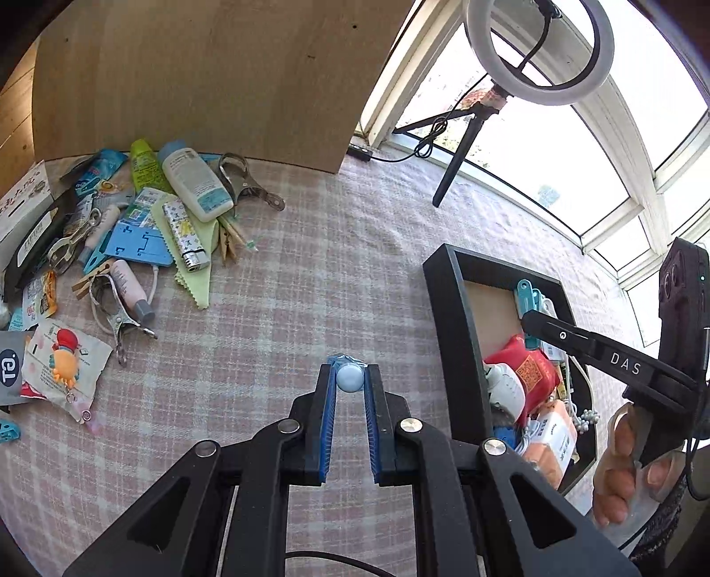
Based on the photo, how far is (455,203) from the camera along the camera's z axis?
0.442 metres

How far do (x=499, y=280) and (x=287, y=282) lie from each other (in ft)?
0.989

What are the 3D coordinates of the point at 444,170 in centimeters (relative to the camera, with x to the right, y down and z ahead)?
(19.1, -26.9, 48.8)

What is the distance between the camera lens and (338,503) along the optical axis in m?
0.184

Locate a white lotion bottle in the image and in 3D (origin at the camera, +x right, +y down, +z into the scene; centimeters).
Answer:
(195,183), at (-15.5, -11.8, 22.2)

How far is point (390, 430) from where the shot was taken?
7.6cm

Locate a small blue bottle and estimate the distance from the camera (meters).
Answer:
(348, 378), 0.114 meters

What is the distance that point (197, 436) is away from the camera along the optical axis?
169 mm

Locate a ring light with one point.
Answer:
(539, 49)

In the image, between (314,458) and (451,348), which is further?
(451,348)

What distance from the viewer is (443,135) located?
454 millimetres

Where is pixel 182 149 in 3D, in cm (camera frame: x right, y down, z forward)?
(-19.1, -17.3, 23.1)

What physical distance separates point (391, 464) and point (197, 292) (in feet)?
0.699

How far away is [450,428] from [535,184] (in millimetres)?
665

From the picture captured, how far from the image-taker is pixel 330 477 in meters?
0.193

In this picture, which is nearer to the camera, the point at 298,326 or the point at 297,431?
the point at 297,431

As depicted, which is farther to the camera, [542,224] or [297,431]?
[542,224]

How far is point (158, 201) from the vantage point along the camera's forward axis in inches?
8.72

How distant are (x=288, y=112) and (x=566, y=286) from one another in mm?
691

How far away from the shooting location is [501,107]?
27.5 centimetres
